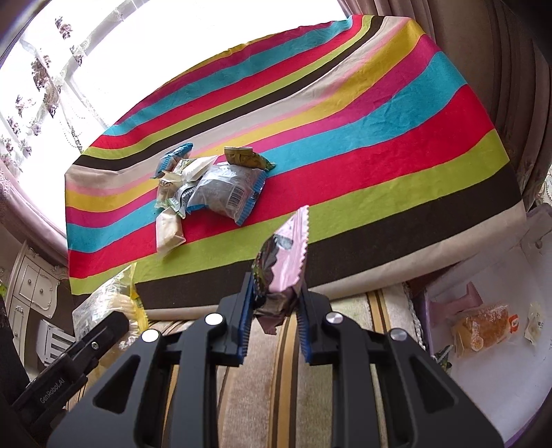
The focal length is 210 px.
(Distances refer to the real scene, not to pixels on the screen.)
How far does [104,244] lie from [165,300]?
11.83 inches

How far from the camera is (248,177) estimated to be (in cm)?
25.1

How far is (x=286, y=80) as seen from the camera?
41.4 cm

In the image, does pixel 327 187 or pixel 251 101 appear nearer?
pixel 327 187

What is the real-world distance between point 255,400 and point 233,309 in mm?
68

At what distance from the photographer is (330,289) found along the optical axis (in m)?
0.165

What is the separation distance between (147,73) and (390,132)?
722 mm

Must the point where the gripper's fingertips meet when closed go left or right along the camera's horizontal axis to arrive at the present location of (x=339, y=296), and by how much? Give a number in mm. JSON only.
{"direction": "right", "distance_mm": 52}

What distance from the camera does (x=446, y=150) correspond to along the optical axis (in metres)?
0.188

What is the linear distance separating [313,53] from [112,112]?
2.400 feet

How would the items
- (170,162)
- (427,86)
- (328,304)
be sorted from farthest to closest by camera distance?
(170,162)
(427,86)
(328,304)

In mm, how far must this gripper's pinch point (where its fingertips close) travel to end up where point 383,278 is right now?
92

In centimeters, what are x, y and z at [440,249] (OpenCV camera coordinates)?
(14.5, 2.0, 14.4)

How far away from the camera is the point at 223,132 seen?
415 millimetres

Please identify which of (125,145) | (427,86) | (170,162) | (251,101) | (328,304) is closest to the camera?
(328,304)

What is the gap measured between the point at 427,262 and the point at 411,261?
0.056 ft

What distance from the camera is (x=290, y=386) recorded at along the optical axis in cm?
9.9

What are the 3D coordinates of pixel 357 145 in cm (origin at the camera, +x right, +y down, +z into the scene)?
(10.8, -10.8, 25.2)

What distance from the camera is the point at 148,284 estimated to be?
243 millimetres

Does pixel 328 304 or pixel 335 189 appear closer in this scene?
pixel 328 304

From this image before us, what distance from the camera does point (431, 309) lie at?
140mm

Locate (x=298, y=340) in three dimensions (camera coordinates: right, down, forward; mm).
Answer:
(16, 79, 131)

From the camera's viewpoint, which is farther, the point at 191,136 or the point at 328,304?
the point at 191,136

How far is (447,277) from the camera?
0.148 m

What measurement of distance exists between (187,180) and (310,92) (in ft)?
0.968

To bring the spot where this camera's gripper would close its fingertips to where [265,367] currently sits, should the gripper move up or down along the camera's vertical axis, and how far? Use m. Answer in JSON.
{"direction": "down", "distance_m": 0.054}

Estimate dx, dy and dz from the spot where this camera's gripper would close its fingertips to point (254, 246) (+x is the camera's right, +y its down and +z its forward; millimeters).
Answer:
(-22, -17, 89)
